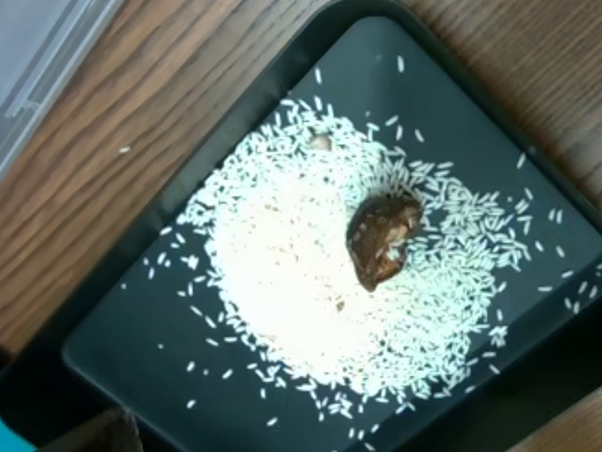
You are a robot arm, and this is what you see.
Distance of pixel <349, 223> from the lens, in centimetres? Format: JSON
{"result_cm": 27.5}

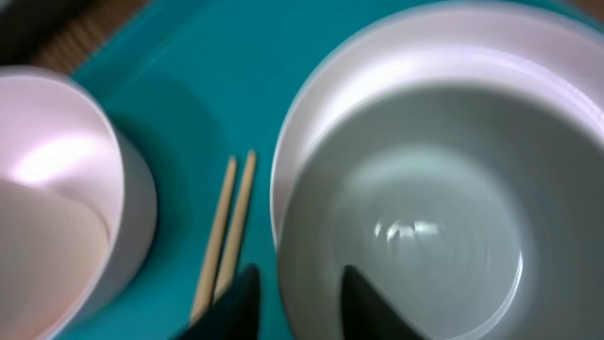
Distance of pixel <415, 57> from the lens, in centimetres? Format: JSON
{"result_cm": 15.8}

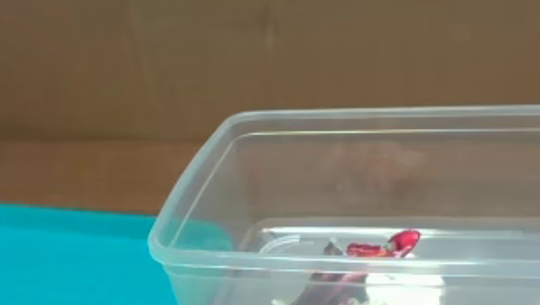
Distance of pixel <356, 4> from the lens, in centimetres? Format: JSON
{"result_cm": 57.2}

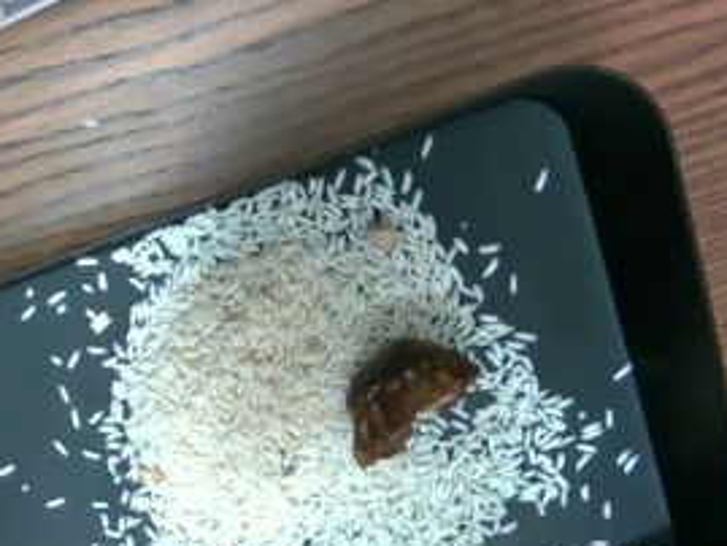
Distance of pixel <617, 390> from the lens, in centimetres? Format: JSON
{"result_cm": 29.0}

